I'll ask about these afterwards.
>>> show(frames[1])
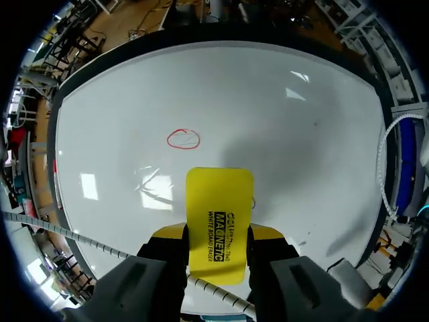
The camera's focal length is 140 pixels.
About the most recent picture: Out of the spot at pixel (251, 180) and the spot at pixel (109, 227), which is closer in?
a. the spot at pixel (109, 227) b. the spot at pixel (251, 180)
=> b
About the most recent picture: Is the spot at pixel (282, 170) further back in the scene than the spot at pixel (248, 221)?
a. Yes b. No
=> a
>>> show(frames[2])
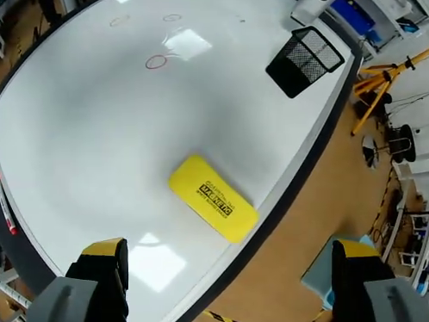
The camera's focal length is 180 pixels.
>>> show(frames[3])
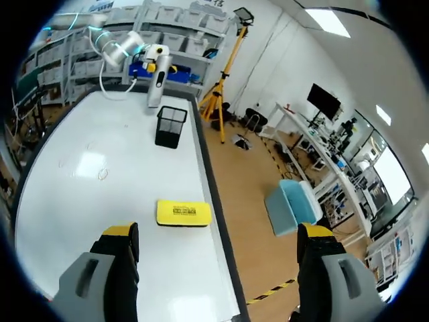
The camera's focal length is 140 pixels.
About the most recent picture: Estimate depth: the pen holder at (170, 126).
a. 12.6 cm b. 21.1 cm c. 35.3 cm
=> c
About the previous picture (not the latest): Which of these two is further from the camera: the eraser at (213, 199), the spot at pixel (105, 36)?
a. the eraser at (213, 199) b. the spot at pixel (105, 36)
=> b
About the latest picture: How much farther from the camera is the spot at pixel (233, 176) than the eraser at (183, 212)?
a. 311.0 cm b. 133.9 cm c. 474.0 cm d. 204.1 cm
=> b
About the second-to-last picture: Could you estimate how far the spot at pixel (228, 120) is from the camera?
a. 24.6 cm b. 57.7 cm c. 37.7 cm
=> a
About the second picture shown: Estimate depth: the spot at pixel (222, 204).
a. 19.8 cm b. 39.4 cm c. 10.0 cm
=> a
